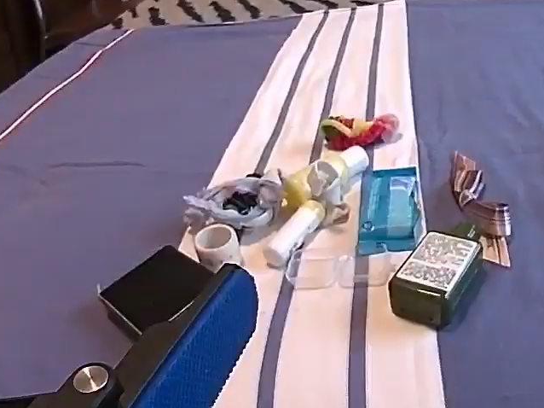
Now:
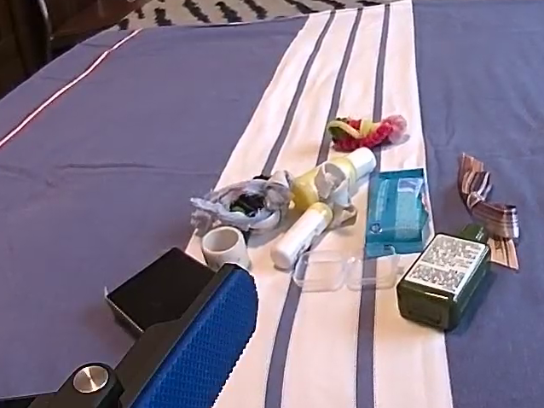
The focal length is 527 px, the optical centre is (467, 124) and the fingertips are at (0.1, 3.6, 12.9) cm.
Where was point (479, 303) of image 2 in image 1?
[471, 301]
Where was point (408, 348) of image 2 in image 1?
[400, 346]
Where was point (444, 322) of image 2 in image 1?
[436, 319]
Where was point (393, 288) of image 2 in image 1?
[385, 285]
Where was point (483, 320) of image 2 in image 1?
[475, 318]
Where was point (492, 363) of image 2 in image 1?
[484, 361]
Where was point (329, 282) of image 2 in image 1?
[321, 280]
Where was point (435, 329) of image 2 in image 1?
[427, 327]
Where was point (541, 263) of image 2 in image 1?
[533, 261]
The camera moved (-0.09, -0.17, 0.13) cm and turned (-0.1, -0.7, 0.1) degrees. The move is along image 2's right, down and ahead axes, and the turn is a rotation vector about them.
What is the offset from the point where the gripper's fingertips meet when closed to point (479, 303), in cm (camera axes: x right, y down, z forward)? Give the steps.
Match in image 1: (471, 301)
Lens distortion: small
With the camera's turn undone = (471, 301) rotated by (0.1, 0.7, -0.1) degrees = (478, 300)
Shift in y = 300 - 303 = -3 px, too small to triangulate
Estimated depth ≈ 32.0 cm
Right of the camera ≈ 0.8 cm
Down from the camera ≈ 11.3 cm
Offset = (right, down, depth) - fingertips = (0.8, 11.3, 32.0) - (0.1, 3.6, 12.9) = (0.7, 7.7, 19.1) cm
Would the fingertips close on that exact spot? no
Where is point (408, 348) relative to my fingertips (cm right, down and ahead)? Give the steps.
Match in image 1: (400, 346)
Lens distortion: too large to triangulate
Estimated depth ≈ 28.8 cm
Right of the camera ≈ -3.5 cm
Down from the camera ≈ 13.1 cm
Offset = (right, down, depth) - fingertips = (-3.5, 13.1, 28.8) - (0.1, 3.6, 12.9) = (-3.6, 9.5, 15.9) cm
Would the fingertips close on that exact spot? no
